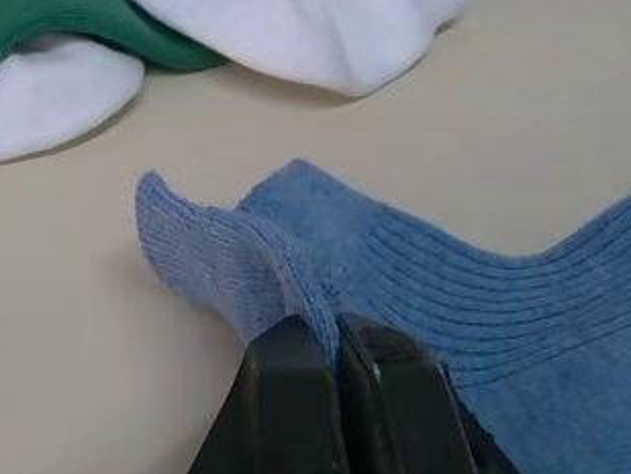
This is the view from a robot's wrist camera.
- Give the 3D distance separating the point at x=515, y=419 and the point at x=96, y=336. [cm] Digits only.
= 6.6
- Depth of the point at x=184, y=295 from the viewer in cm? Digits only.
= 13.2
- What distance is the point at x=331, y=440 from the camera at in cm? Digits only.
= 6.8
- What's the camera depth reading for the point at x=96, y=336 in cm? Digits only.
= 12.9
- From where this photo was taken, how far away is the point at x=60, y=35 in cm? Digits only.
= 16.7
- Compare the point at x=515, y=419 with the point at x=472, y=64: which one is closer to the camera?
= point at x=515, y=419
